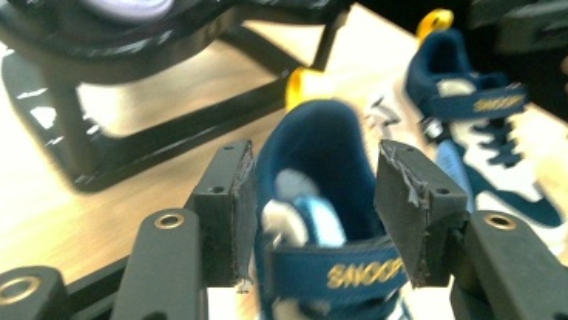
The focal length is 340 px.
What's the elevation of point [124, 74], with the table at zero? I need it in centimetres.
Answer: Approximately 9.2 cm.
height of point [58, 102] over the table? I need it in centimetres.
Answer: Approximately 6.9 cm.
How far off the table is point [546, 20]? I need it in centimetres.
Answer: Approximately 15.6 cm.
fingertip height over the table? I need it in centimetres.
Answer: Approximately 11.9 cm.
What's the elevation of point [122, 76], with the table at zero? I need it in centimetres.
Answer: Approximately 9.1 cm.
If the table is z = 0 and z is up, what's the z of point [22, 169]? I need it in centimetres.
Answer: Approximately 0.0 cm.
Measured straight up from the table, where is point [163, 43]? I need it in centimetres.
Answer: Approximately 10.3 cm.
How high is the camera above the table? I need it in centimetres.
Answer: Approximately 20.1 cm.
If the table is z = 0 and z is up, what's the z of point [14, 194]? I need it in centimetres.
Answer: Approximately 0.0 cm.
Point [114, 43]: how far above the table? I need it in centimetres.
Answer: Approximately 10.5 cm.
